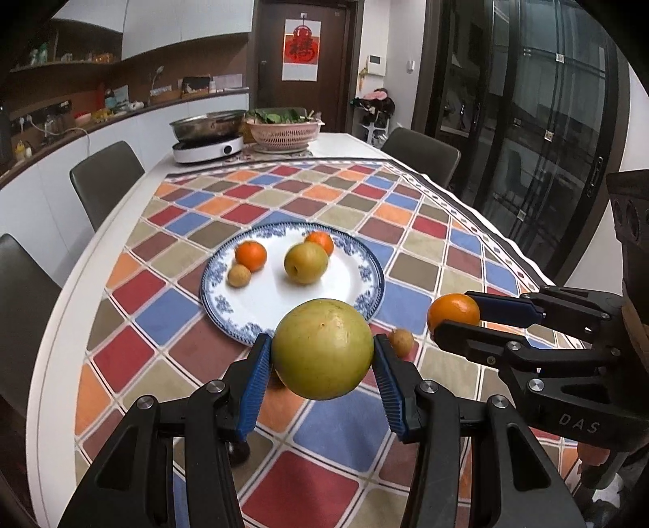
Question: Depth of the point at 439,283 from the viewer?
Answer: Roughly 0.315 metres

Question: Tell me which of the point at 150,120 and the point at 498,158 is more distant from the lens.
Answer: The point at 150,120

Question: From the camera, how far is the point at 364,476?
Answer: Roughly 0.144 metres

Question: What's the camera's distance to the point at 407,475?
Answer: Roughly 0.143 metres

Question: From the camera, how far is the point at 322,384?
Answer: Roughly 0.094 metres

Question: Please report the distance between the lens and the point at 517,404.
Answer: Roughly 0.066 metres

Question: Judging from the image, how far is the point at 364,476 from the point at 439,283?
Answer: Roughly 0.257 metres

